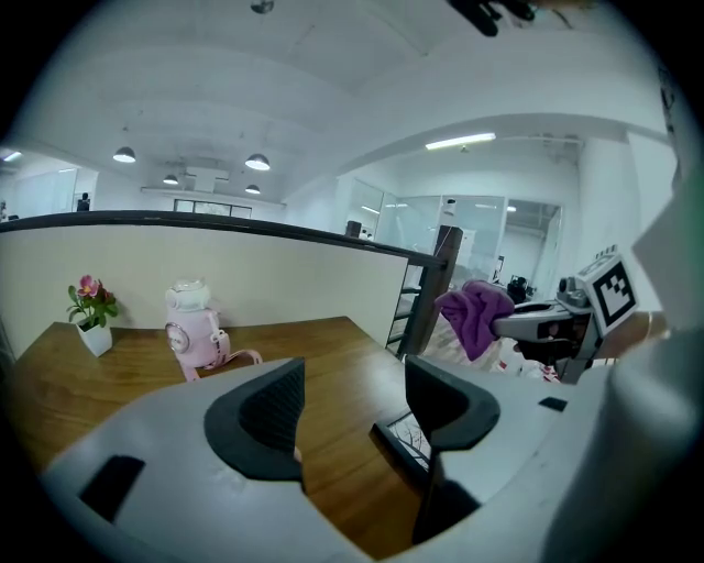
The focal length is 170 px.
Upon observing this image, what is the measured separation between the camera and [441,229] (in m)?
1.19

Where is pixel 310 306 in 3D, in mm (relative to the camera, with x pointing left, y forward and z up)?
(141, 510, -88)

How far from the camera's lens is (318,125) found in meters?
2.55

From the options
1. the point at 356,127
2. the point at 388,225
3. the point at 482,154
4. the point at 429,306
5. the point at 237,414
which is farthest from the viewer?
the point at 388,225

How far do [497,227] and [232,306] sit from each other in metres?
3.61

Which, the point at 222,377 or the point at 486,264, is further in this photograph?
the point at 486,264

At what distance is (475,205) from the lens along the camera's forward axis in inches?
102.08

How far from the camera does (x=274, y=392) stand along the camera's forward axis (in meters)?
0.07

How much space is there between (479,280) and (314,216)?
3895 millimetres

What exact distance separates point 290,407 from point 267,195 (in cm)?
604.0

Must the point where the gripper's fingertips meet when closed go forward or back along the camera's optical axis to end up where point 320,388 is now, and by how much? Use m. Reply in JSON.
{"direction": "forward", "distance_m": 0.170}

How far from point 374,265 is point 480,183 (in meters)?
3.31

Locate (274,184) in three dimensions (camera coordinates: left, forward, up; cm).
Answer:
(260.9, 461.2, 304.4)

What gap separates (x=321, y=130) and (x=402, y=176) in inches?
83.75

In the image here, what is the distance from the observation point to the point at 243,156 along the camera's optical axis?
3.37 meters

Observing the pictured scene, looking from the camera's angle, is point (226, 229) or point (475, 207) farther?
point (475, 207)

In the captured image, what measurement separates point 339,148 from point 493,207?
2.90 m

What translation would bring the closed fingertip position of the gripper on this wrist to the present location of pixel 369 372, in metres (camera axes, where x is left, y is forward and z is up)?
(-0.023, 0.239, -0.161)

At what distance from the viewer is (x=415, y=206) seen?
11.579 ft

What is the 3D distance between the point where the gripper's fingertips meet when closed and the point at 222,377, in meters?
0.09

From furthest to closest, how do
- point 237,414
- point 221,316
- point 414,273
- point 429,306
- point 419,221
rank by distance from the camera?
point 419,221 → point 429,306 → point 414,273 → point 221,316 → point 237,414

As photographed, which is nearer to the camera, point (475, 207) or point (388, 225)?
point (475, 207)

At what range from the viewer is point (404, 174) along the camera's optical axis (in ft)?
11.70

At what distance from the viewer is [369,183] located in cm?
337.0

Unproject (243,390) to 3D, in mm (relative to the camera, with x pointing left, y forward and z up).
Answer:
(52, 60, -53)

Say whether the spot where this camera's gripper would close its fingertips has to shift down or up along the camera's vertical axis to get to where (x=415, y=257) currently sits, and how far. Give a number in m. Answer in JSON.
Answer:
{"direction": "up", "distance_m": 0.166}

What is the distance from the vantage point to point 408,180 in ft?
11.56
